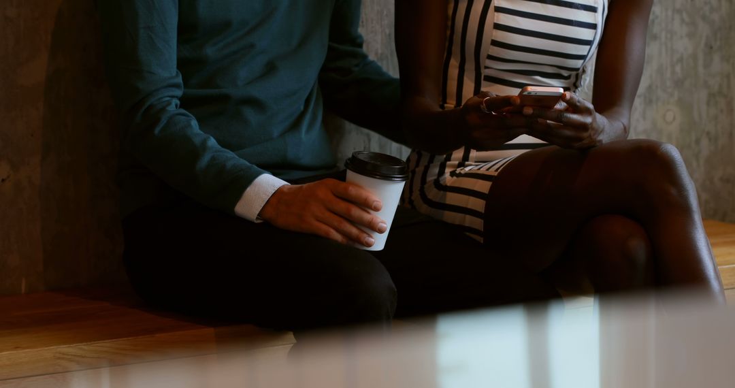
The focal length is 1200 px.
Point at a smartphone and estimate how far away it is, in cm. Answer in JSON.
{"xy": [540, 96], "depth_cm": 176.8}
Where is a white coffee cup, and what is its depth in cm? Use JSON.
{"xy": [378, 184], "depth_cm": 165.4}
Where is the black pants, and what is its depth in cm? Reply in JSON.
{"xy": [311, 271], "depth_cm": 166.8}
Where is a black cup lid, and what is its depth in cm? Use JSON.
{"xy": [377, 165], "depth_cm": 164.4}
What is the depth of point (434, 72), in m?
2.056
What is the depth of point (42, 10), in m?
2.150
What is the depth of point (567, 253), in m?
1.875
